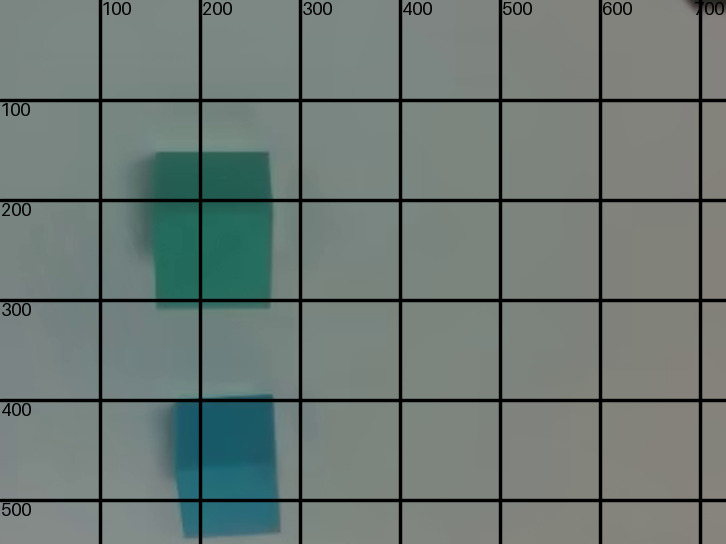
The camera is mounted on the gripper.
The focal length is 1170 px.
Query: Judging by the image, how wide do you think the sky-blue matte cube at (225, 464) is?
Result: 40mm.
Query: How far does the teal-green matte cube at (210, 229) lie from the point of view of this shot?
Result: 389mm.
